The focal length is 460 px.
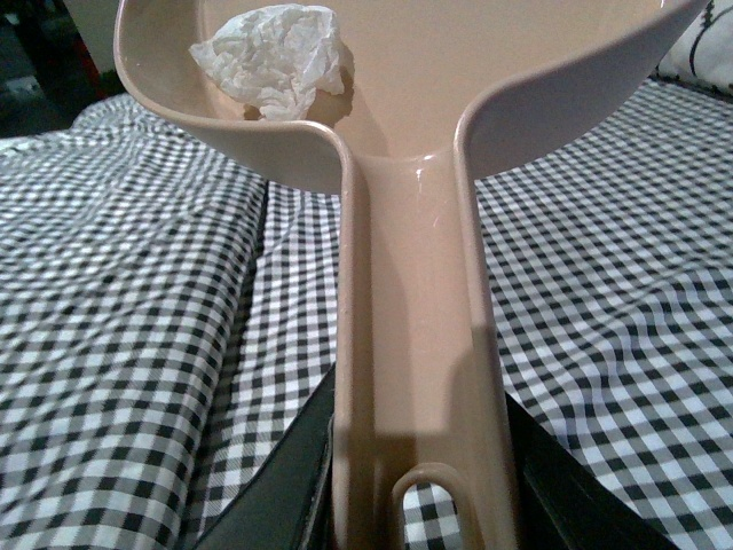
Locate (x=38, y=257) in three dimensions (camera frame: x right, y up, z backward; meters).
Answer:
(-0.359, 0.026, -0.496)

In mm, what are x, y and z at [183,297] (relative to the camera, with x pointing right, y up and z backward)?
(-169, -15, -423)

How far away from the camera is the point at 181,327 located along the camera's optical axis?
0.393 meters

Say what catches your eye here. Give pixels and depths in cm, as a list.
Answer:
- trash (274, 59): 18.5 cm
- dustpan (412, 287): 10.1 cm
- checked sheet (127, 332): 37.9 cm

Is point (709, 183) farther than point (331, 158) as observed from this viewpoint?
Yes

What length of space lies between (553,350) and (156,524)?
12.79 inches

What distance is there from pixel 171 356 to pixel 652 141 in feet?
2.450

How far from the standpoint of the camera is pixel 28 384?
34.3cm

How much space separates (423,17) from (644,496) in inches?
11.97

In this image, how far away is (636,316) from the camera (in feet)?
1.279

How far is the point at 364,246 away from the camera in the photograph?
0.338 feet

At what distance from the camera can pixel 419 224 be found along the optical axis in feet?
0.357

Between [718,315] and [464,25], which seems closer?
[464,25]

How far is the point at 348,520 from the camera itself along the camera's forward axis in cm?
6.7

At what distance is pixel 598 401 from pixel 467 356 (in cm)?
31.3

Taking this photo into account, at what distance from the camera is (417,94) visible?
0.590 ft

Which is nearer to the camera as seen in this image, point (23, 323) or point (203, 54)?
point (203, 54)

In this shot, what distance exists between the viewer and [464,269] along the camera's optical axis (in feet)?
0.287
